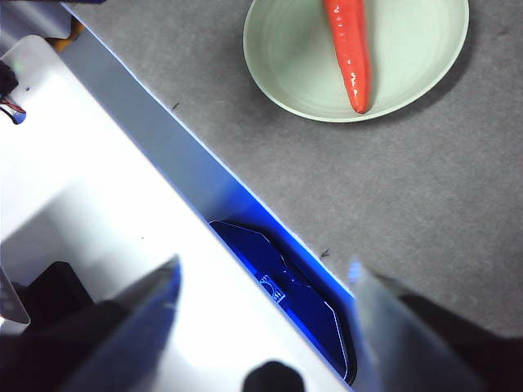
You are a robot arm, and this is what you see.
(1) If the photo were mistakenly rotated 180 degrees and then flipped top-to-bottom, which side of centre would the plate near 417,36 be on, left or right?
Solution: Left.
(2) If the image gets a direction arrow showing which way the gripper must move to reach the carrot, does it point right or left?
Solution: Right.
(3) Gripper's leading side when heading for the carrot, camera view: left or right?
Solution: Right.
